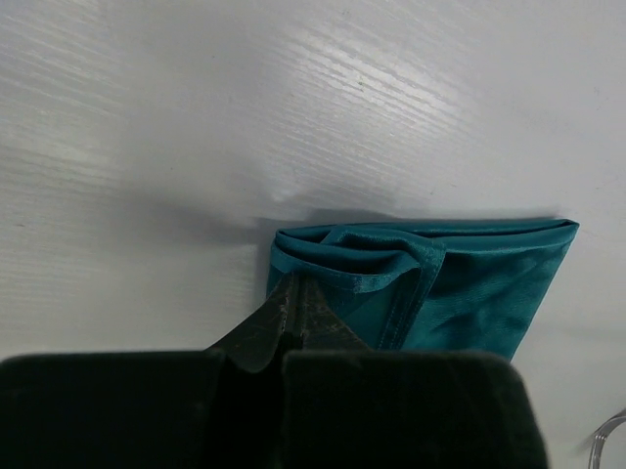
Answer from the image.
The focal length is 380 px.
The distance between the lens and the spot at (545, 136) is 18.5 cm.
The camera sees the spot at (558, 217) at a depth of 21.5 cm.
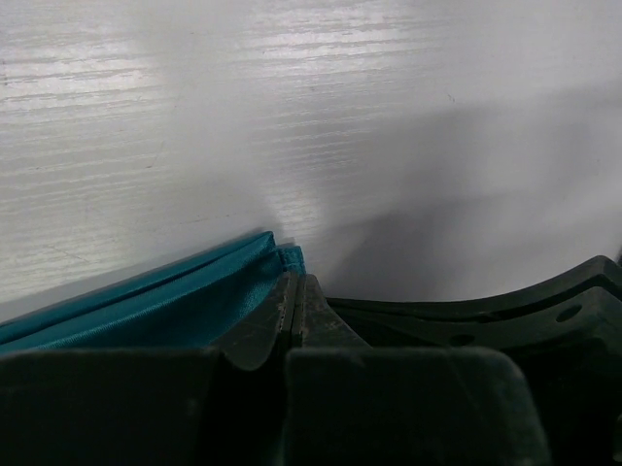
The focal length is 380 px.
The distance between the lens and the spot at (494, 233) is 20.0 cm.
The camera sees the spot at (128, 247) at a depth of 15.1 cm.
